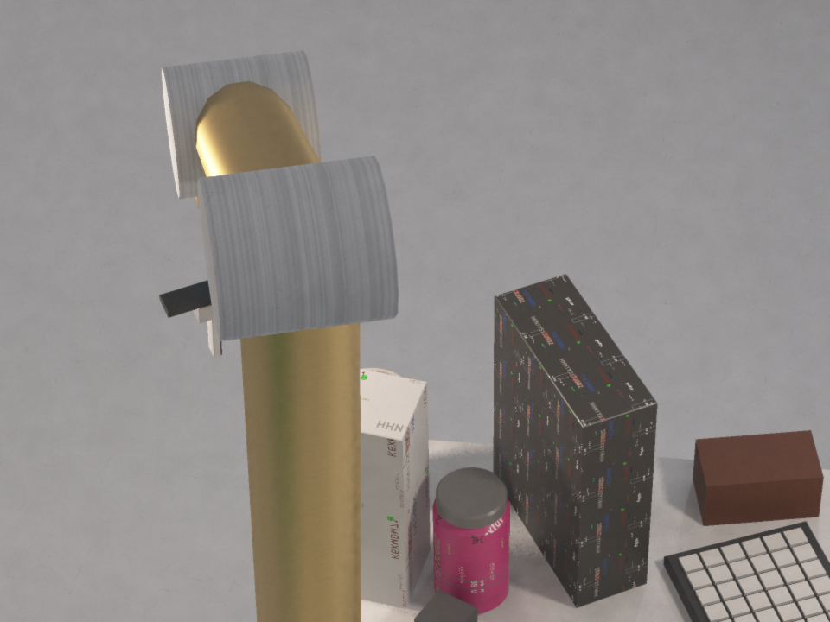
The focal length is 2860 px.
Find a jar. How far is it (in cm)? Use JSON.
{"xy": [472, 537], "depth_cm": 231.6}
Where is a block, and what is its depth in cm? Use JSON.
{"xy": [757, 478], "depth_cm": 242.9}
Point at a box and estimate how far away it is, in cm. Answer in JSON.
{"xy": [573, 439], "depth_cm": 227.2}
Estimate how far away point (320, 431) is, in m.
1.636
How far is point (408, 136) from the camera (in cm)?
410.4
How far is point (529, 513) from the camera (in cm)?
243.7
